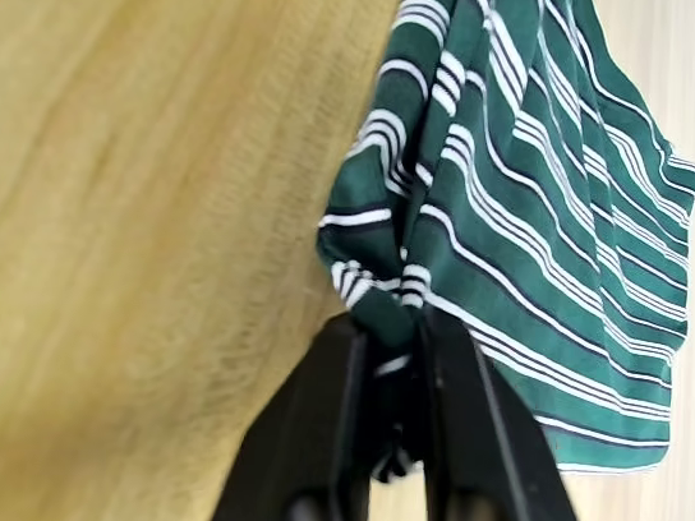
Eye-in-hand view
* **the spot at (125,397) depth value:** 85 mm
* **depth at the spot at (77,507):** 78 mm
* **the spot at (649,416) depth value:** 247 mm
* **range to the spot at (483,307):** 140 mm
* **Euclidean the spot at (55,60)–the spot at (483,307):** 136 mm
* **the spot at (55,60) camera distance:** 83 mm
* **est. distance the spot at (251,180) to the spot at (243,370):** 49 mm
